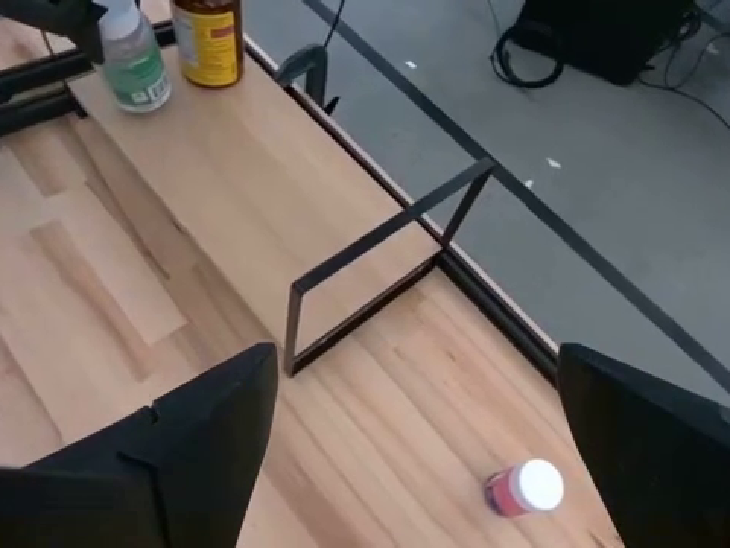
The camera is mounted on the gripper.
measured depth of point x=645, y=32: 2014 mm
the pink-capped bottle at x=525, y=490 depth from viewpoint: 381 mm
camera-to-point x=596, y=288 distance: 1669 mm
